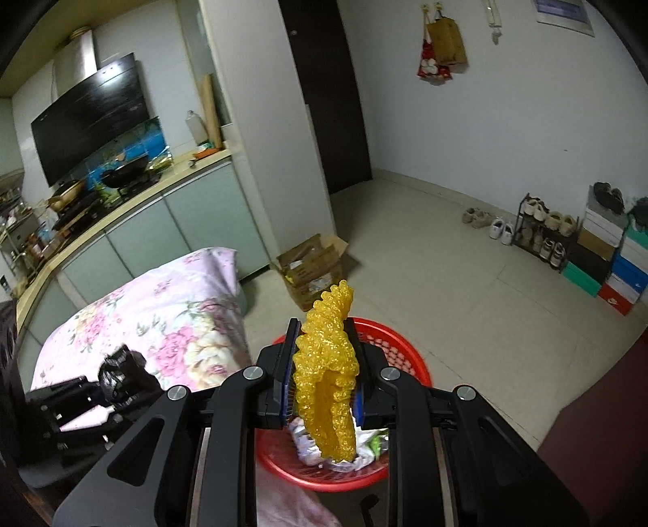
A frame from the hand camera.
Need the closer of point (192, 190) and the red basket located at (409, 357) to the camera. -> The red basket located at (409, 357)
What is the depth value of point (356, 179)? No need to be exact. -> 2311 millimeters
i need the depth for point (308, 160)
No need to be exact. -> 1032 millimeters
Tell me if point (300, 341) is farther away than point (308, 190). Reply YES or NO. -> NO
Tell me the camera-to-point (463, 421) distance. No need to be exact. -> 52 millimeters
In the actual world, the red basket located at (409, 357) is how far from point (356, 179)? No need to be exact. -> 2278 millimeters
